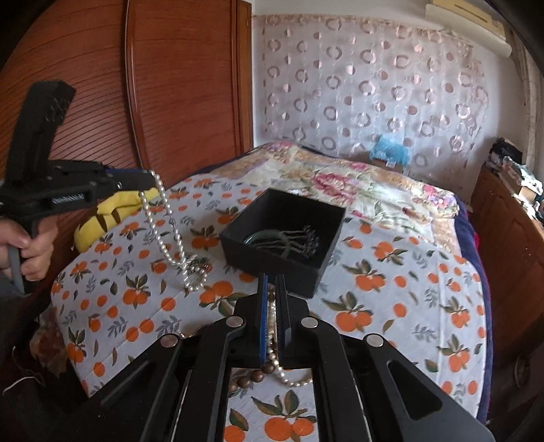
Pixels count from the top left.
**Pixel column 357, row 60: more than 100 cm from the lens or not?**
yes

**Distance of pixel column 291, row 138 from the lens (centimetres)?**
213.2 cm

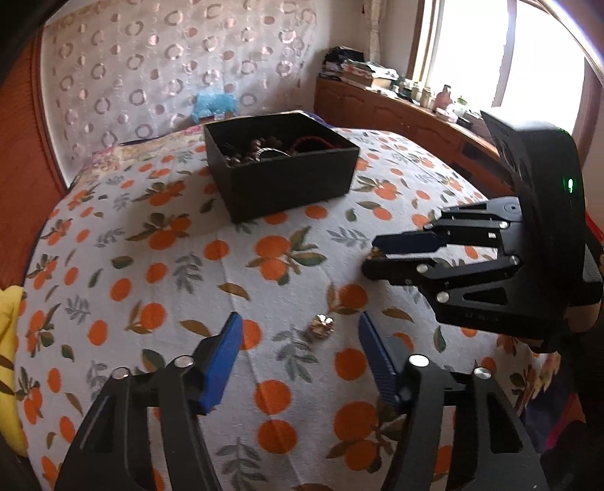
**Pixel column 191, row 225: more than 10 cm from the lens or not?**
yes

**Distance of pixel column 179, row 235 from the lens (centimetres)?**
18.3 cm

